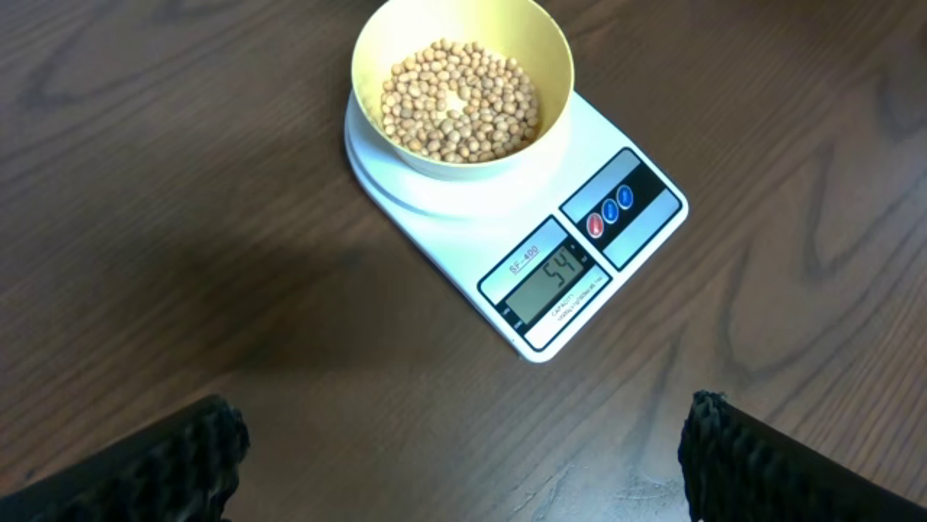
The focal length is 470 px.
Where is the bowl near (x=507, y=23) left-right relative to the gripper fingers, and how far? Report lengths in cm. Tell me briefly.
Estimate: 2.5 centimeters to the right.

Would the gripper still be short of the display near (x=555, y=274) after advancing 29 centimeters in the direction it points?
no

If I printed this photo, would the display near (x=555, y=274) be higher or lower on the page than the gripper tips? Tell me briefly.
In the photo, the display near (x=555, y=274) appears higher than the gripper tips.

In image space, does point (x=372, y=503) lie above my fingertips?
No.

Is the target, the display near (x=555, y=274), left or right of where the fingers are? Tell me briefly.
Right, no doubt.

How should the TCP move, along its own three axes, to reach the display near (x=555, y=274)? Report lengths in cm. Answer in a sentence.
You'd move 5.5 centimeters to the right, 6.2 centimeters down and 18.4 centimeters forward.

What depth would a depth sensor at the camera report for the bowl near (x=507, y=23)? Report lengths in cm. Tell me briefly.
Looks like 28.2 centimeters.

